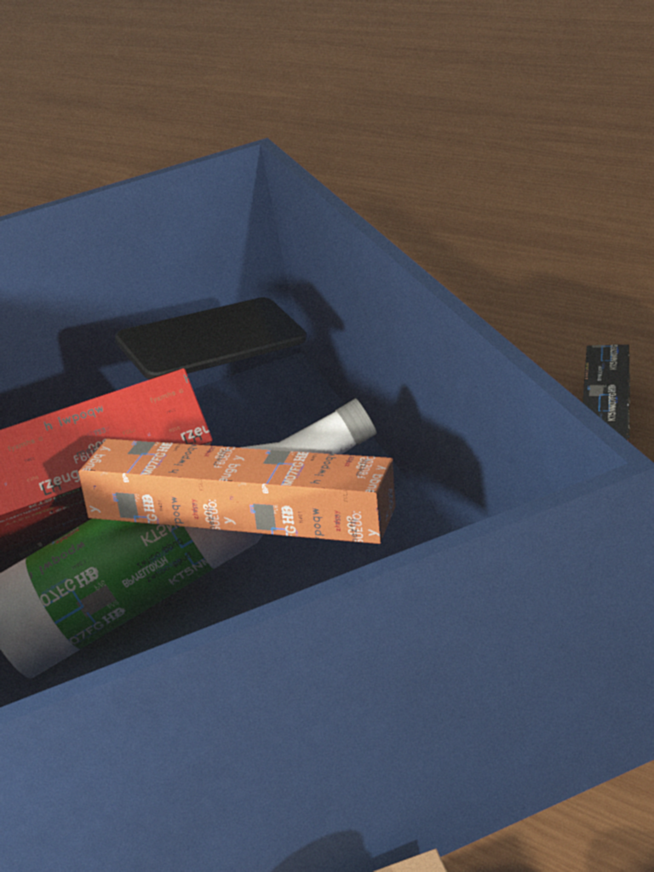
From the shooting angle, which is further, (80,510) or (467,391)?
(80,510)

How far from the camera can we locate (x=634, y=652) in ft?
2.241

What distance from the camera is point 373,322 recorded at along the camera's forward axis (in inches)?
37.44

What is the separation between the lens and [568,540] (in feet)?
2.033

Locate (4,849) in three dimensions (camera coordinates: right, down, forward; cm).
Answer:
(-15.3, 19.6, 57.7)

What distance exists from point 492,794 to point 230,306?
47.2 centimetres

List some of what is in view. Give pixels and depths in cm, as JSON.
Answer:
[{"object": "box", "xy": [241, 490], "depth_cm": 78.3}, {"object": "bottle", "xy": [129, 565], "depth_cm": 83.9}]

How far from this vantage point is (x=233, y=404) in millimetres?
1146

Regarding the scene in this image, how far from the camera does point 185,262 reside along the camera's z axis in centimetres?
111.5

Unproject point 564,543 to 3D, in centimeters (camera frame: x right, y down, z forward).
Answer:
(12.1, 5.5, 62.0)

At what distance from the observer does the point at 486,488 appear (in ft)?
2.744

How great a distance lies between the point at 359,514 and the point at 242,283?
43.8 centimetres

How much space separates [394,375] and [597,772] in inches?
13.74

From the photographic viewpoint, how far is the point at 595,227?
1.337 meters

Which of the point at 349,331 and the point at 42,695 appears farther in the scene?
the point at 349,331

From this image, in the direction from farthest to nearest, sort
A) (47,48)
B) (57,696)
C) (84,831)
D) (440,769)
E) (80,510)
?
(47,48) > (80,510) > (440,769) > (84,831) > (57,696)

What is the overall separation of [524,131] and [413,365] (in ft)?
2.650

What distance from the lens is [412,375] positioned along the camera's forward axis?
0.905 m
